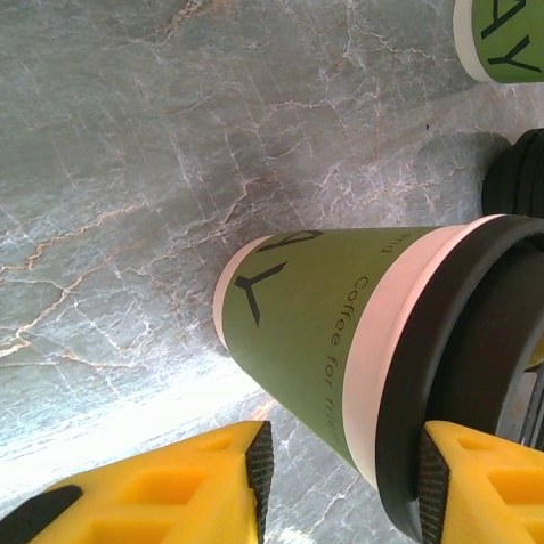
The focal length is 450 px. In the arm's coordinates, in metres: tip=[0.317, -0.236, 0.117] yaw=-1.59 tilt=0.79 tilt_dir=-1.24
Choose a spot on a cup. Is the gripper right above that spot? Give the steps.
Cup: pixel (351, 324)
Where the gripper would land: (155, 327)
Offset right in the picture ≈ 0.014 m
Offset up in the picture ≈ 0.020 m
Picture right, in the arm's axes = (cos(yaw), sin(yaw)) = (cos(-1.59), sin(-1.59)) = (-0.019, -1.000)
Picture up, in the arm's axes = (-sin(yaw), cos(yaw)) = (1.000, -0.019)
Move = offset right × picture right + offset up × picture up = 0.014 × (-0.019, -1.000) + 0.020 × (1.000, -0.019) = (0.020, -0.014) m
Target = tip + move = (0.317, -0.236) + (0.020, -0.014) = (0.337, -0.250) m
Distance to move = √(0.020² + (-0.014)²) = 0.024 m
Lined up (within 0.02 m)? 0.024 ≥ 0.02, so no
